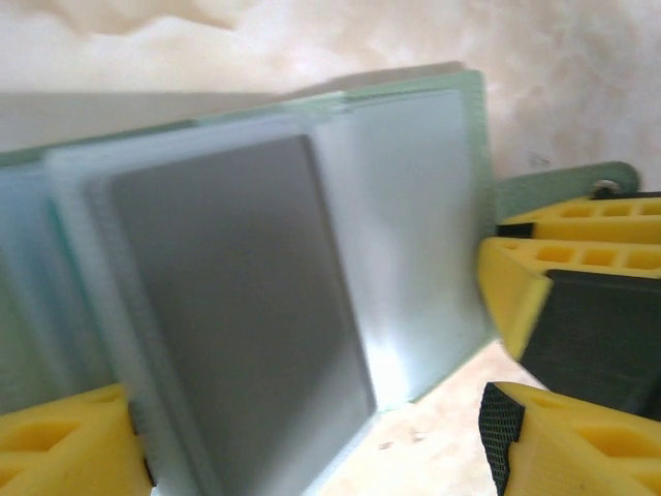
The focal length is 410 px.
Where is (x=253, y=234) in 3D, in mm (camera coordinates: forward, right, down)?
(99, -17, -4)

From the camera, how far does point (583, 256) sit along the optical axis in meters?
0.120

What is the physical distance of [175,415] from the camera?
88mm

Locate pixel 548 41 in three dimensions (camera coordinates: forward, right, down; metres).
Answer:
(0.171, 0.096, -0.089)

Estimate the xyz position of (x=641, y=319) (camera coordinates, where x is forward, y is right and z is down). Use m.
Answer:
(0.100, 0.079, 0.017)

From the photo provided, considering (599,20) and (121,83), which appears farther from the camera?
(599,20)

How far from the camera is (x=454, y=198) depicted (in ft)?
0.473

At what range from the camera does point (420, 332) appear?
0.465 ft

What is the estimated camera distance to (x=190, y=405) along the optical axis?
0.090m

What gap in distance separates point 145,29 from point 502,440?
0.122 m

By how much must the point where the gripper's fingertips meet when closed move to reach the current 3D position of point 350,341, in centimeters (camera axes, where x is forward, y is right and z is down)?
(2.8, 0.7, -0.7)

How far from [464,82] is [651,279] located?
87 mm

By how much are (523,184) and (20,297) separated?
0.171 metres

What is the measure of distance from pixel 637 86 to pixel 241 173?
9.00 inches

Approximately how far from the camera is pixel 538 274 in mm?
117

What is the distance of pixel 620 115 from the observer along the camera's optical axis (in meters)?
0.205

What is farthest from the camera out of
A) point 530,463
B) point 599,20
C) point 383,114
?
point 599,20

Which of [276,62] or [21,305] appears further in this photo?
[276,62]

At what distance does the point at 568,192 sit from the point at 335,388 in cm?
13.3

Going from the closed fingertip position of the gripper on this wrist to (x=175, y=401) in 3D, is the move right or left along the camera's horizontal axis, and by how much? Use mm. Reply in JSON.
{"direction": "left", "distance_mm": 33}

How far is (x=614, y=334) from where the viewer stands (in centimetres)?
10.6

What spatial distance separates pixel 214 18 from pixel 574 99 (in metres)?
0.165

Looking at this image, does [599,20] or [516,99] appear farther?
[599,20]

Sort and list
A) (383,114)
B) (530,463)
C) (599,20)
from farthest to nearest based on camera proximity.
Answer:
(599,20) → (383,114) → (530,463)

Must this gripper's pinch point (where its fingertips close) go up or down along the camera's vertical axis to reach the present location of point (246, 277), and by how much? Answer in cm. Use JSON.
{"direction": "up", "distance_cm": 2.8}

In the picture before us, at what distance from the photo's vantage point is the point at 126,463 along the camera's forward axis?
0.247 feet

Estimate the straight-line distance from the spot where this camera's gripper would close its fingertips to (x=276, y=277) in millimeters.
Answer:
32
